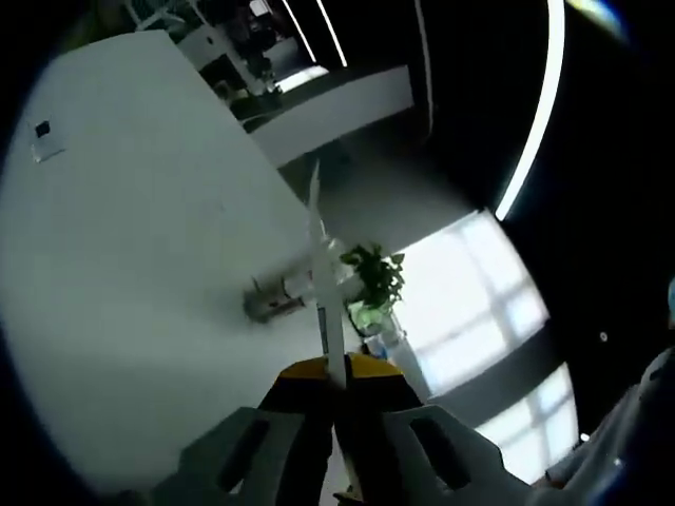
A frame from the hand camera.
1. Compute the depth of the point at 478,277 in camera coordinates.
[A] 7.4 feet
[B] 15.0 feet
A
2. Compute the depth of the potted plant at 377,275 in camera coordinates.
[A] 14.8 feet
[B] 3.6 feet
[C] 7.3 feet
[D] 30.0 feet
B
3. Compute the depth of the point at 258,374 in camera coordinates.
[A] 0.5 feet
[B] 0.9 feet
[C] 1.5 feet
[D] 2.6 feet
B
4. Compute the depth of the point at 502,356 in camera coordinates.
[A] 3.4 feet
[B] 6.0 feet
[C] 2.0 feet
[D] 1.1 feet
B
5. Compute the depth of the point at 266,186 in camera coordinates.
[A] 2.5 feet
[B] 3.7 feet
A
6. Compute the depth of the point at 438,214 in camera coordinates.
[A] 13.2 feet
[B] 8.7 feet
[C] 20.1 feet
B
7. How far is the potted plant at 377,275 to the point at 258,374?
[A] 0.9 feet
[B] 5.1 feet
[C] 2.9 feet
[D] 1.6 feet
C
